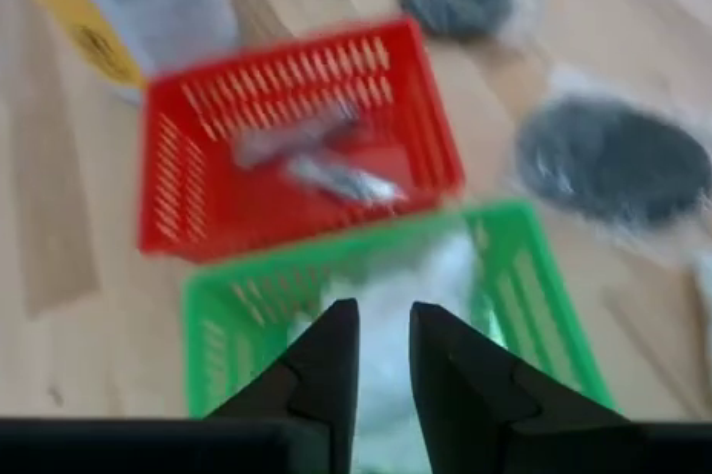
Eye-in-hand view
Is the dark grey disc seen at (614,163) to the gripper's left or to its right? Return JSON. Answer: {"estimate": "right"}
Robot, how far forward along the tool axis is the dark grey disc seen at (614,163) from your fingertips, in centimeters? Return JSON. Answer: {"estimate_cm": 16.1}
